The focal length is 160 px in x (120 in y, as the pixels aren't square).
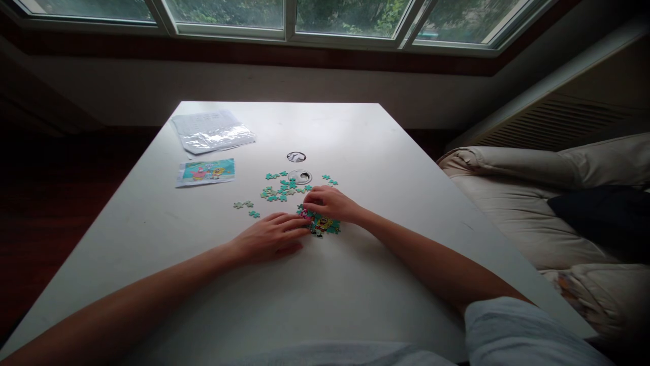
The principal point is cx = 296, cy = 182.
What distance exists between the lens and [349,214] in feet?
0.99

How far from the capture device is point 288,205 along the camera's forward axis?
0.39 metres

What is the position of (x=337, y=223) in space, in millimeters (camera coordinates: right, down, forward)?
(94, 125, 364)

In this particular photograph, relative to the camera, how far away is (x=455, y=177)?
1.11m

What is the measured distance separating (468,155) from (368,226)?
130.1 cm

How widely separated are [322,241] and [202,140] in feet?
1.77

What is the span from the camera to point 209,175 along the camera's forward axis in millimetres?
440

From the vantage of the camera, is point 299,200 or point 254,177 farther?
point 254,177

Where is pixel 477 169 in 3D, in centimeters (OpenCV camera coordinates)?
(118.6, -11.0, 103.6)

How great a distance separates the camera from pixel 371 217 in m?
0.29

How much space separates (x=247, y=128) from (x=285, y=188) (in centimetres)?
35.7

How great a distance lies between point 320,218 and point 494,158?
1.34m

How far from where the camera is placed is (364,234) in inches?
13.76

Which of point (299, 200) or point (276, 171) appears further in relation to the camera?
point (276, 171)

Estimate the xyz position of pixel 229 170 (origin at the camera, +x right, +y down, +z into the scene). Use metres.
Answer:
(-0.193, -0.043, 0.453)

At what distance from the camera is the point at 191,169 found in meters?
0.45

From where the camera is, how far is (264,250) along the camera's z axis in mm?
271

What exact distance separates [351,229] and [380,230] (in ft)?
0.25

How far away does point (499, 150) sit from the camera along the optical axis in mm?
987

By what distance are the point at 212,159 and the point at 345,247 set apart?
1.553 feet
